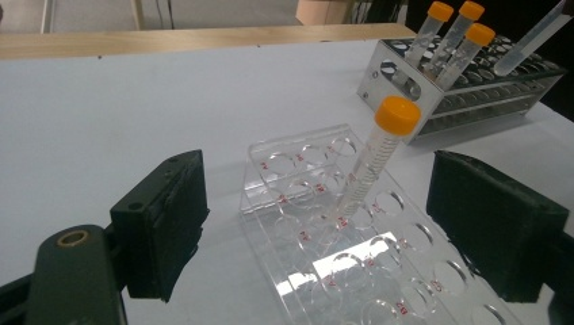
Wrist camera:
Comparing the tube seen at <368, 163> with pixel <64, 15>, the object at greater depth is pixel <64, 15>.
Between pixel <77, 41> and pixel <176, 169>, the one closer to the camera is pixel <176, 169>.
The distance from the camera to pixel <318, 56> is 0.435 metres.
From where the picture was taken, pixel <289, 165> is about 0.179 metres away.
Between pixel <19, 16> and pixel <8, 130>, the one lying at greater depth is pixel <19, 16>.
